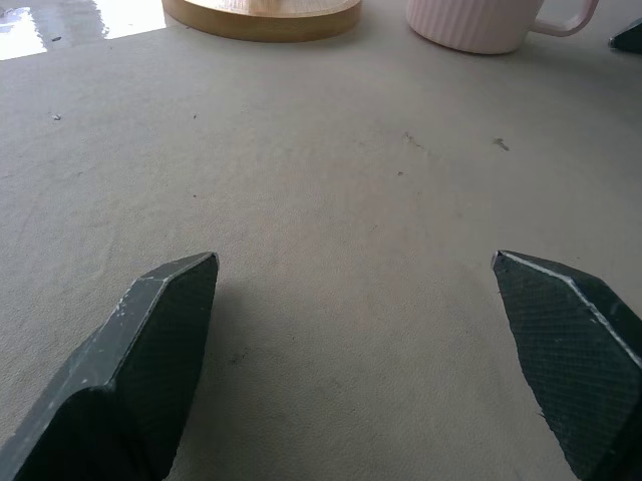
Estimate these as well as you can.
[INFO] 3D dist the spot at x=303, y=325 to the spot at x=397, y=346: 1 in
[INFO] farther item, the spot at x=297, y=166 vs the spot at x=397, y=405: The spot at x=297, y=166
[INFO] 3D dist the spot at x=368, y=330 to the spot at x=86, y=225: 3 in
